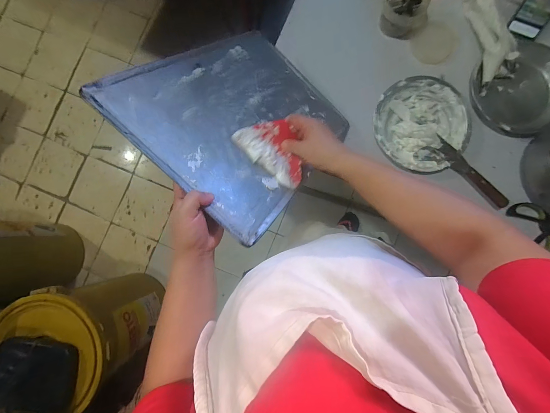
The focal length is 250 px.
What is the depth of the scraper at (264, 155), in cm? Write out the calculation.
Opposite edges: (239, 129), (296, 188)
True size ≈ 14.8 cm
Size in the image = √((296 - 239)² + (188 - 129)²) = 82 px
Depth = focal length × true size / size in the image = 250 × 14.8 / 82 = 45.1 cm
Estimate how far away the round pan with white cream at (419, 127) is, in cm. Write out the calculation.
Opposite edges: (373, 124), (470, 124)
True size ≈ 24.9 cm
Size in the image = 470 - 373 = 97 px
Depth = focal length × true size / size in the image = 250 × 24.9 / 97 = 64.2 cm
